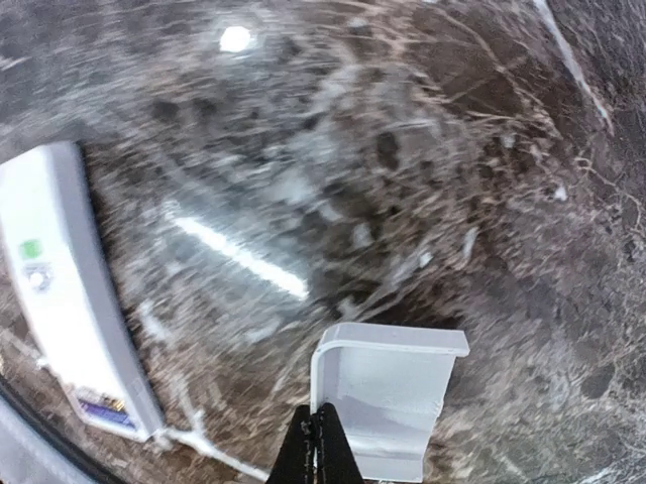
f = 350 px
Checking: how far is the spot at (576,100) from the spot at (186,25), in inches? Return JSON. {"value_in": 4.6}
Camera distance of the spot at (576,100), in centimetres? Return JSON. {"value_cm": 7.1}
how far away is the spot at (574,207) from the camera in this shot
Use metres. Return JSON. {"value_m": 0.080}
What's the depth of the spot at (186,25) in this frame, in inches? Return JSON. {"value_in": 3.4}
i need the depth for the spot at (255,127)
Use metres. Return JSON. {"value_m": 0.093}
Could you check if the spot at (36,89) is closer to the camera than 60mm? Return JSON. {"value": false}
